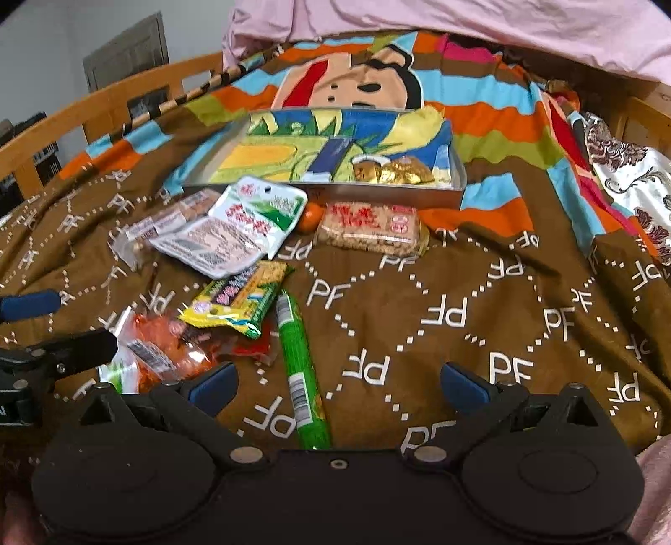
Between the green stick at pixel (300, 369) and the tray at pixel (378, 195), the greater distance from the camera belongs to the tray.
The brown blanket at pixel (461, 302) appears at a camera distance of 22.8 cm.
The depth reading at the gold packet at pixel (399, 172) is 38.0 cm.
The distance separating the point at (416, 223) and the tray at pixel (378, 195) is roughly 5.8 cm.
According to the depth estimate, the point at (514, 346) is 18.2 cm from the camera.
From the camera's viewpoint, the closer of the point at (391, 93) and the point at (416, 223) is the point at (416, 223).
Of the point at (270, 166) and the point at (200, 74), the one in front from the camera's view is the point at (270, 166).
